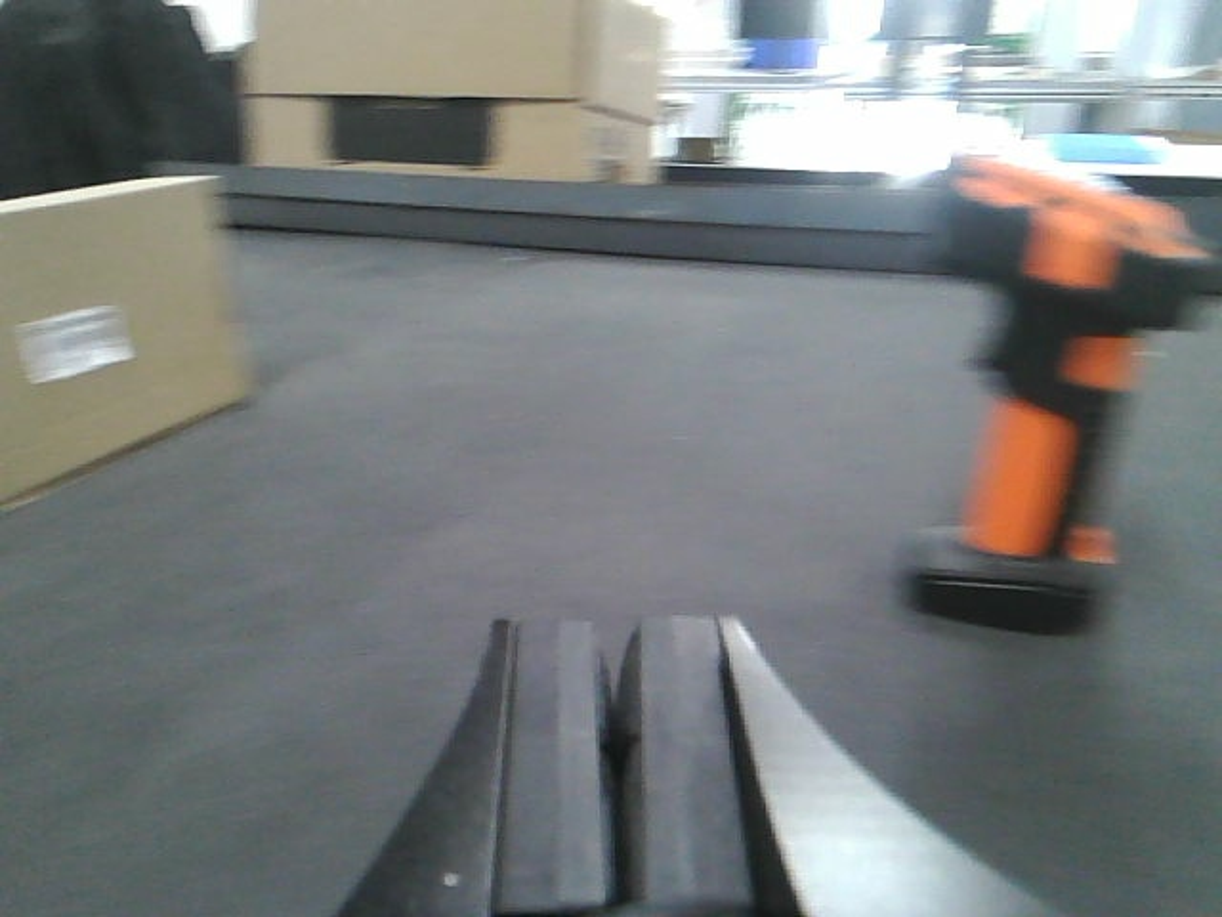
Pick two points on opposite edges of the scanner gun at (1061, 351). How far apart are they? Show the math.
Actual span ~ 18.0 cm
Edge pixels: (1013, 629), (1092, 179)
Span in the image = sqrt((1092 - 1013)**2 + (629 - 179)**2) = 457 px
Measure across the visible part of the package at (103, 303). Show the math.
Actual span ~ 14.7 cm
Edge pixels: (86, 189), (126, 448)
Span in the image = sqrt((126 - 86)**2 + (448 - 189)**2) = 262 px
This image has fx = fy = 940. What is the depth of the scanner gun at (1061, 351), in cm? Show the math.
Depth = focal length * actual span / span in the image = 940 * 18.0 / 457 = 37.0 cm
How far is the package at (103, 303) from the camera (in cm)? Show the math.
Depth = focal length * actual span / span in the image = 940 * 14.7 / 262 = 52.7 cm
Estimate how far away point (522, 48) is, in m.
1.145
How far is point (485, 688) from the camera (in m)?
0.102
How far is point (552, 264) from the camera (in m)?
1.045
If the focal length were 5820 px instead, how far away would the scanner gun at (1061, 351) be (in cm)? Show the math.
Depth = focal length * actual span / span in the image = 5820 * 18.0 / 457 = 229.2 cm
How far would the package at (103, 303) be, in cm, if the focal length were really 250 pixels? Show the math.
Depth = focal length * actual span / span in the image = 250 * 14.7 / 262 = 14.0 cm
